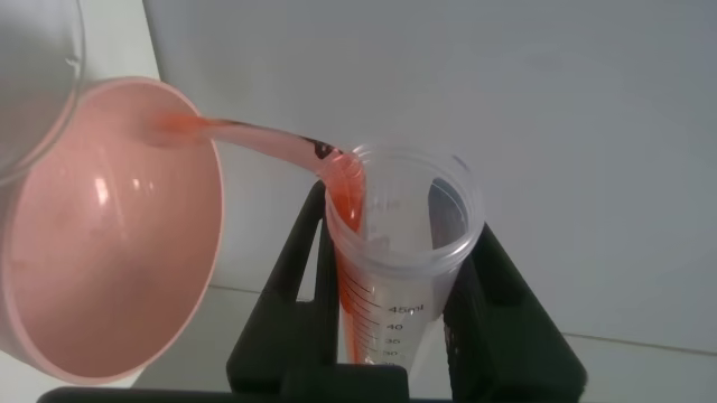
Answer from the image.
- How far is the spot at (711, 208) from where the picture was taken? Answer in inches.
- 10.8 inches
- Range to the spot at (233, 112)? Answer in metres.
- 0.290 metres
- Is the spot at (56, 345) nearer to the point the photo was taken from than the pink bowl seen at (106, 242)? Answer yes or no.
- Yes
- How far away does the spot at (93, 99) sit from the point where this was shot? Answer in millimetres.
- 167 millimetres
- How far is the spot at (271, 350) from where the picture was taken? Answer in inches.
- 2.8 inches
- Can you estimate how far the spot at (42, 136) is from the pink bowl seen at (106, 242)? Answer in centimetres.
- 9.9 centimetres
